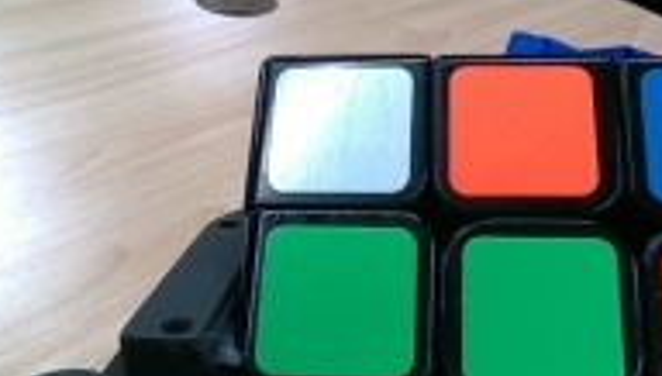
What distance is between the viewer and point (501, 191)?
8.2cm

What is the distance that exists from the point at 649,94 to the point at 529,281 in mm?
27

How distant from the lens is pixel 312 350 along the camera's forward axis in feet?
0.262

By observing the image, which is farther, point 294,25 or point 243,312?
point 294,25

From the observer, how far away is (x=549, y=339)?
0.074 metres

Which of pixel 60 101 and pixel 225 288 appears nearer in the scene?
pixel 225 288

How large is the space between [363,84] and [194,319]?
0.035 metres

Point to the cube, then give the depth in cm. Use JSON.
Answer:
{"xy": [529, 350], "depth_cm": 7.4}

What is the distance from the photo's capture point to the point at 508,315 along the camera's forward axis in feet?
0.249

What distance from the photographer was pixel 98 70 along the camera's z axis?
1.279 feet

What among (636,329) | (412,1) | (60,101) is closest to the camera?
(636,329)

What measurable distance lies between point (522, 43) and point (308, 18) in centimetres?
14.6

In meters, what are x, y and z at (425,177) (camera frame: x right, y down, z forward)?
(0.011, -0.001, 0.085)

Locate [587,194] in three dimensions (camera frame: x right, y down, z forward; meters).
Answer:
(0.028, 0.001, 0.080)

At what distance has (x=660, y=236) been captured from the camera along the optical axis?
77 millimetres

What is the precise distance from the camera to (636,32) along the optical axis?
0.497m

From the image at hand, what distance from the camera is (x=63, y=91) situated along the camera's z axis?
0.371 metres
